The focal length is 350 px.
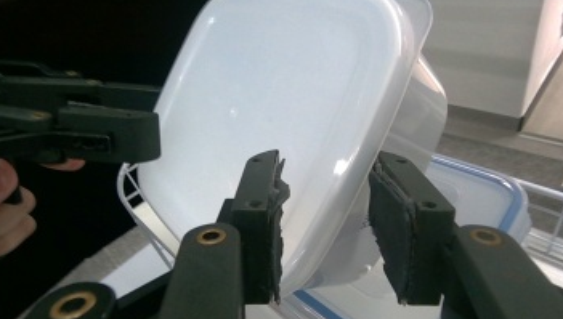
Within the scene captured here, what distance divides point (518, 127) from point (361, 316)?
1.67 m

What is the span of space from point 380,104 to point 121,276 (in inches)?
22.19

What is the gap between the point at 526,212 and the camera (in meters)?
0.17

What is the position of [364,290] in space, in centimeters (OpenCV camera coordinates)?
(3.6, 5.7, 14.9)

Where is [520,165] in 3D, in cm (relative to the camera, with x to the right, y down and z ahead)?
(94.8, 2.5, 133.5)

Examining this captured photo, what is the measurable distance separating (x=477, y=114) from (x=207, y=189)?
1688 millimetres

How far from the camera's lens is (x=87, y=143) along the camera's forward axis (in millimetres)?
159

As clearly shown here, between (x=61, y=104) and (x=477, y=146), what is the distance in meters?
1.60

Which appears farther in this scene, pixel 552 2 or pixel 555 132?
pixel 555 132

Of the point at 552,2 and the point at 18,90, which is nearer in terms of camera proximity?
the point at 18,90

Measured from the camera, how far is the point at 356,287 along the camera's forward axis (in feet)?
0.50

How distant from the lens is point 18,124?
0.15 m

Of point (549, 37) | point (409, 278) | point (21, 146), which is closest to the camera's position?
point (409, 278)

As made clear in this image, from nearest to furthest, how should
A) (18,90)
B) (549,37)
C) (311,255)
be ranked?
(311,255), (18,90), (549,37)

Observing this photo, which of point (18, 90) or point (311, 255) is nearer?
point (311, 255)

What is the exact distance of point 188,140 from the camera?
19.6cm

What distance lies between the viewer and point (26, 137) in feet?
0.49

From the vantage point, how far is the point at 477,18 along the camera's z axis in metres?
1.30

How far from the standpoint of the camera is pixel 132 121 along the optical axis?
156 millimetres

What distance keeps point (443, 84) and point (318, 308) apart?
1.65 m

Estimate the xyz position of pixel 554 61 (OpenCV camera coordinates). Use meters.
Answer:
(1.367, -0.491, 1.677)

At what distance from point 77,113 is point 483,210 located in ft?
0.65

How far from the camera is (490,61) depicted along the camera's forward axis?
1.37 m
